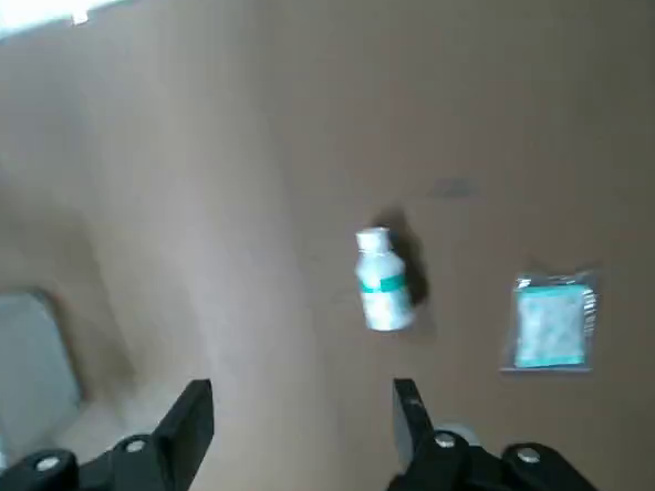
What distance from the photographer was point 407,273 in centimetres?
46.1

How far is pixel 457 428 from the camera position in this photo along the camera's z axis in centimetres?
49.0

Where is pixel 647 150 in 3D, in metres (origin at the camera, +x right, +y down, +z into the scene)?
(0.310, -0.092, 0.409)

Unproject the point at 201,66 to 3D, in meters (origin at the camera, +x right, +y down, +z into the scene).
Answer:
(-0.130, -0.185, 0.440)

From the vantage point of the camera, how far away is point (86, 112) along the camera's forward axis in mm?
463

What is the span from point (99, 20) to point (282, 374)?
432mm

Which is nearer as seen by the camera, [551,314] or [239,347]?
[551,314]

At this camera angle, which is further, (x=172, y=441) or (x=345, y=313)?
(x=345, y=313)

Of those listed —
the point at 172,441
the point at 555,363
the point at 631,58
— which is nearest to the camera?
the point at 172,441

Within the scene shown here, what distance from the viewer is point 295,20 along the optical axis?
0.42 m

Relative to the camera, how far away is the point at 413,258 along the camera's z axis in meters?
0.46

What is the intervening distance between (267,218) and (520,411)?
0.35 metres

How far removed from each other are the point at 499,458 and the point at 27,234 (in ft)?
1.85

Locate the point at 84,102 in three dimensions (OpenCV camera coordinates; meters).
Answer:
(-0.263, -0.156, 0.461)

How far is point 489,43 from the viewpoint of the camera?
40.5 cm

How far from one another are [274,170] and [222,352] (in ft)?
0.72

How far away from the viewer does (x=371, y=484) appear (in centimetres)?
51.7

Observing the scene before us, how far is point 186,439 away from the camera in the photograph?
0.12m

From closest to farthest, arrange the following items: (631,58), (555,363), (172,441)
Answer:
1. (172,441)
2. (631,58)
3. (555,363)

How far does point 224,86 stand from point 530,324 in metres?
0.41

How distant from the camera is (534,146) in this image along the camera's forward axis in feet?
1.38

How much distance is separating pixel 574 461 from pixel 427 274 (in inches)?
10.88

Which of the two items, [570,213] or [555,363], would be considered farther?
[555,363]
